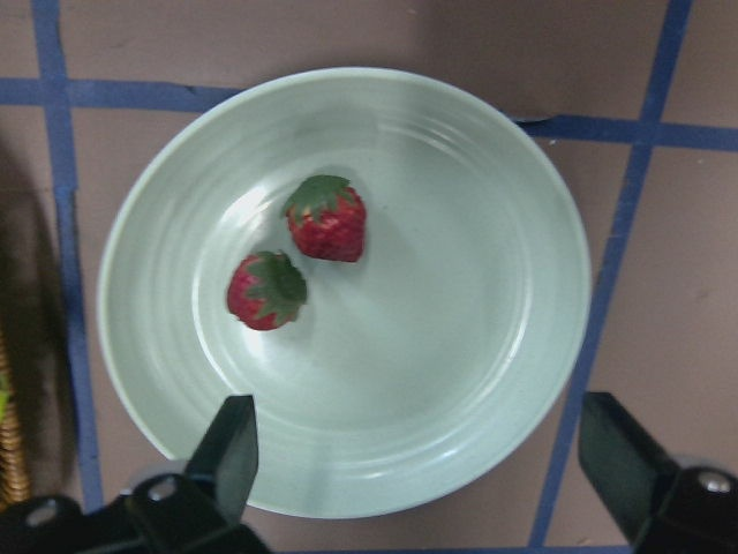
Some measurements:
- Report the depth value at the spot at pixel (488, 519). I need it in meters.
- 0.298 meters
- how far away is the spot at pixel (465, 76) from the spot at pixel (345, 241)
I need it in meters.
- 0.081 meters
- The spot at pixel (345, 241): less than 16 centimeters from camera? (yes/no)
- no
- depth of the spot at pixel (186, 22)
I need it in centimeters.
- 19.6 centimeters
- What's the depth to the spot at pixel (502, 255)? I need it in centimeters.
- 22.9 centimeters
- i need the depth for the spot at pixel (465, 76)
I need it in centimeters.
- 21.1 centimeters
